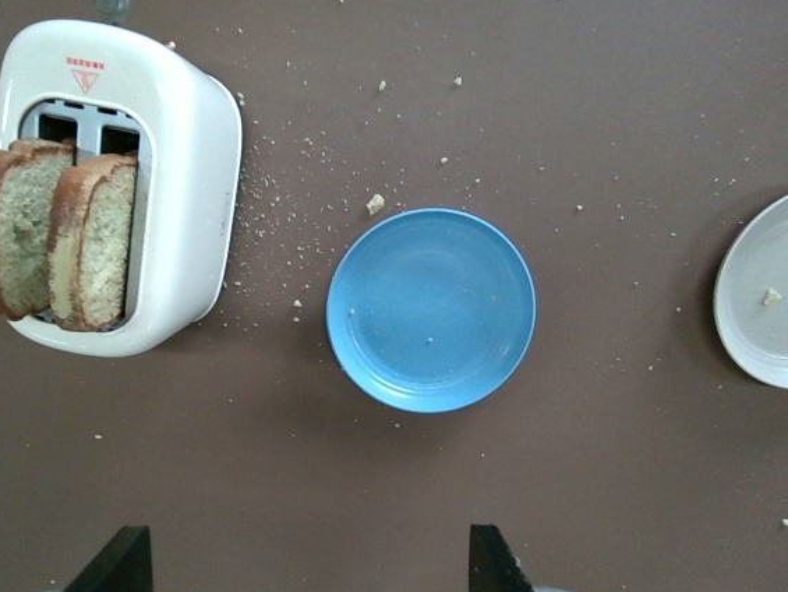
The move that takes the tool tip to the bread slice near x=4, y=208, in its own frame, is 18.2 centimetres left, 11.9 centimetres up and 14.7 centimetres forward.
